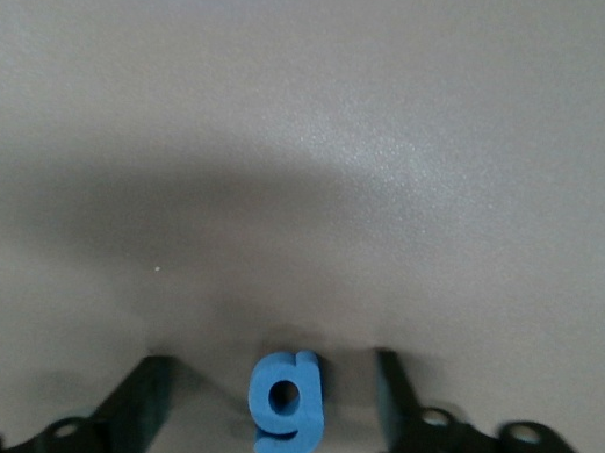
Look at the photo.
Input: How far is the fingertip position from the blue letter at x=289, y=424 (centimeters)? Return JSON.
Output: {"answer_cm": 2.6}
